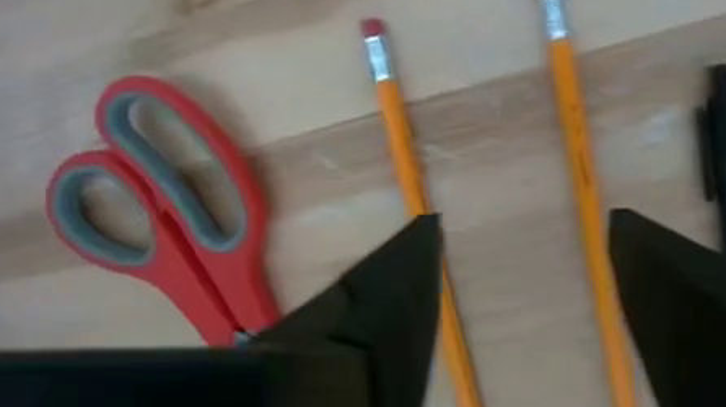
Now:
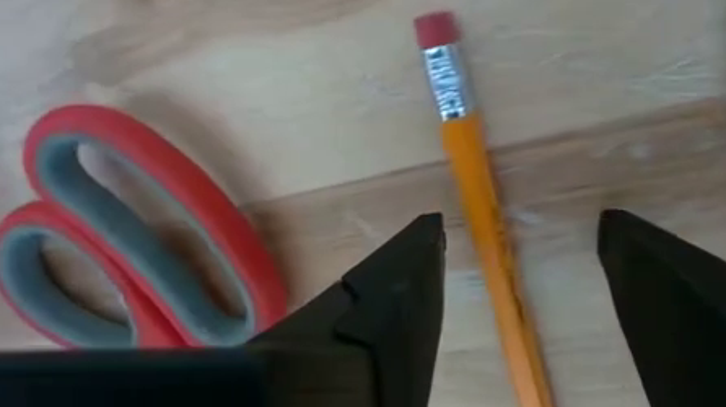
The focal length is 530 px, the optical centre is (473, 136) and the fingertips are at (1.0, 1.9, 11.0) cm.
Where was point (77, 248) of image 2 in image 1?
[119, 181]
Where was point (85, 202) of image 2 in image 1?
[135, 148]
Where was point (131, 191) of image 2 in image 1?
[165, 137]
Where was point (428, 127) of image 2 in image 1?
[367, 91]
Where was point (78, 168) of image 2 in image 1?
[128, 124]
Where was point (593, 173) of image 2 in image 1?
[469, 116]
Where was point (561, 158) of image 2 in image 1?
[449, 108]
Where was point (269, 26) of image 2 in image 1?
[268, 29]
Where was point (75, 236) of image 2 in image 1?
[122, 173]
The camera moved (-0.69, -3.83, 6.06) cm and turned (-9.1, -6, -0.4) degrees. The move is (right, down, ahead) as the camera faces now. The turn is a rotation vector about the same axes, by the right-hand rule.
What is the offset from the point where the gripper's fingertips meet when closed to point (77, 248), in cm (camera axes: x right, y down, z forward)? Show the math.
Match in image 1: (119, 181)
Lens distortion: small
Without the rotation = (119, 181) rotated by (9.1, 6, 0.4) degrees = (194, 94)
Disparity in y = 94 − 248 = -154 px
Pixels from centre = 94 − 136 = -42 px
Depth = (focal length × move down − pixels from centre × move ahead) ÷ disparity = (530 × (-3.83) − (-42) × 6.06) ÷ (-154) = (-2029.9 − (-254.52)) ÷ (-154) = -1775.38 ÷ (-154) = 11.5 cm
Right of the camera = (x − centre x) × depth ÷ focal length = (77 − 473) × 11.5 ÷ 530 = -8.6 cm
Down from the camera = (y − centre y) × depth ÷ focal length = (248 − 136) × 11.5 ÷ 530 = 2.4 cm
From the fingertips = (right, down, depth) − fingertips = (-8.6, 2.4, 11.5) − (1.0, 1.9, 11.0) = (-9.6, 0.5, 0.5) cm
Between the fingers? no
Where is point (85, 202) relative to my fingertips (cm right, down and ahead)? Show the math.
Match in image 1: (135, 148)
Lens distortion: small
Without the rotation = (135, 148) rotated by (9.1, 6, 0.4) degrees = (206, 63)
Disparity in y = 63 − 202 = -139 px
Pixels from centre = 63 − 136 = -73 px
Depth = (focal length × move down − pixels from centre × move ahead) ÷ disparity = (530 × (-3.83) − (-73) × 6.06) ÷ (-139) = (-2029.9 − (-442.38)) ÷ (-139) = -1587.52 ÷ (-139) = 11.4 cm
Right of the camera ≈ -8.5 cm
Down from the camera ≈ 1.5 cm
From the fingertips = (right, down, depth) − fingertips = (-8.5, 1.5, 11.4) − (1.0, 1.9, 11.0) = (-9.5, -0.4, 0.4) cm
Between the fingers? no
